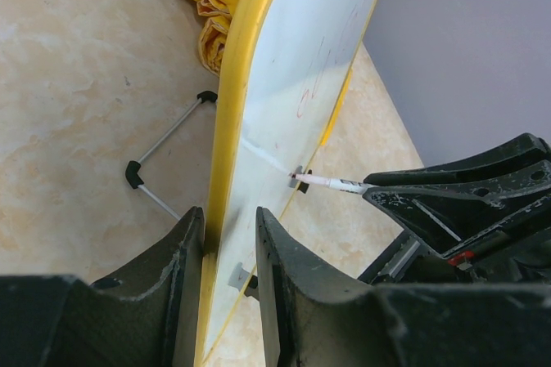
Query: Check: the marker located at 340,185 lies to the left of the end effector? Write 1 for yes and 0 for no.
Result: 0
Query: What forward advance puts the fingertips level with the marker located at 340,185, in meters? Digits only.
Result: 0.104
